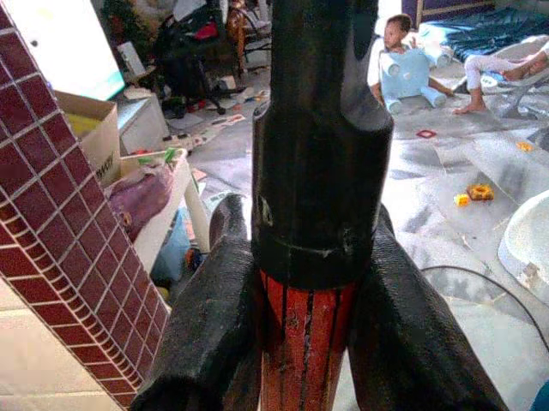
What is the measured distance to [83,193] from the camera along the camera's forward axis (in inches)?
20.39

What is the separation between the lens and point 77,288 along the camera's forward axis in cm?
47.8

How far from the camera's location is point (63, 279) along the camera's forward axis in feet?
1.497

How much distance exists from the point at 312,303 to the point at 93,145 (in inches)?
37.01

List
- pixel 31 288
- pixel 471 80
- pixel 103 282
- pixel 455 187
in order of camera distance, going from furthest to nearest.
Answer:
pixel 471 80, pixel 455 187, pixel 103 282, pixel 31 288

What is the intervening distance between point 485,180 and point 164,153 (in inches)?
45.62

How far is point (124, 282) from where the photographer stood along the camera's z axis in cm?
59.4

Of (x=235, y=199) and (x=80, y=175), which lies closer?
(x=235, y=199)

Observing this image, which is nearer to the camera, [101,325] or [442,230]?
[101,325]

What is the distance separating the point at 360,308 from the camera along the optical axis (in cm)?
6.6

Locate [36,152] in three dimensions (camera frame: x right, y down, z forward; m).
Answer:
(-0.303, -0.067, 0.437)

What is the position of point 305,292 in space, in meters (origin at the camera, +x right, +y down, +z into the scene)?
(0.005, 0.015, 0.061)

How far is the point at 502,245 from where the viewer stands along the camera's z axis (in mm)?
1009

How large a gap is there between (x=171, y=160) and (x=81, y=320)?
625 millimetres

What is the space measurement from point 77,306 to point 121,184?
408mm

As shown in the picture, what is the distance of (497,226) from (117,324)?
1.125 m

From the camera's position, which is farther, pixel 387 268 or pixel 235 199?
pixel 235 199

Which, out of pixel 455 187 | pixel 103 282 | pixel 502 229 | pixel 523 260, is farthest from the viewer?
pixel 455 187

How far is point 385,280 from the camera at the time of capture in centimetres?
6.4

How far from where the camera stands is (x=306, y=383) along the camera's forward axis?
0.077 metres

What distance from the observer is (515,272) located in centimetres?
95.4

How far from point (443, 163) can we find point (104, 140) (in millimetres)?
1265

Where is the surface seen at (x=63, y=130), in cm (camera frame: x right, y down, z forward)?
(-30.4, -10.8, 49.3)
